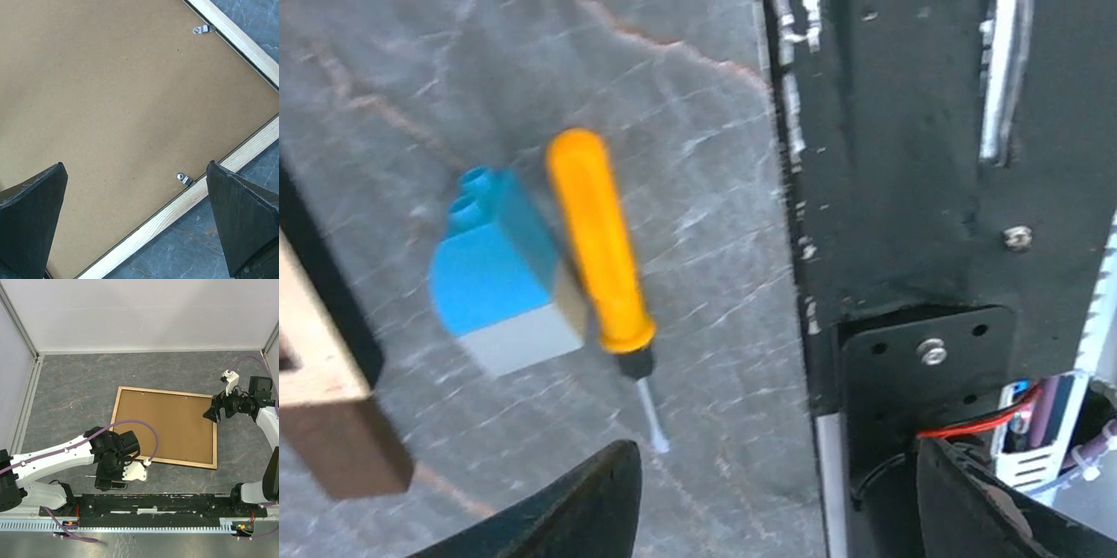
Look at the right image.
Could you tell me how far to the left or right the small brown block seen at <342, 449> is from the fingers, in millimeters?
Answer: 161 mm to the left
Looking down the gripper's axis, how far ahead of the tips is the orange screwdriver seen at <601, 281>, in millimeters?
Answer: approximately 70 mm
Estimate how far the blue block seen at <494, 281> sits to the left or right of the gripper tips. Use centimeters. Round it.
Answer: 8 cm to the left
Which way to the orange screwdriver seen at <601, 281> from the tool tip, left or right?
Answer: left
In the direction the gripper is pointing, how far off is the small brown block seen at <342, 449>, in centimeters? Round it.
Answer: approximately 5 cm
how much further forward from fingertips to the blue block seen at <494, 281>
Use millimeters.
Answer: approximately 54 mm
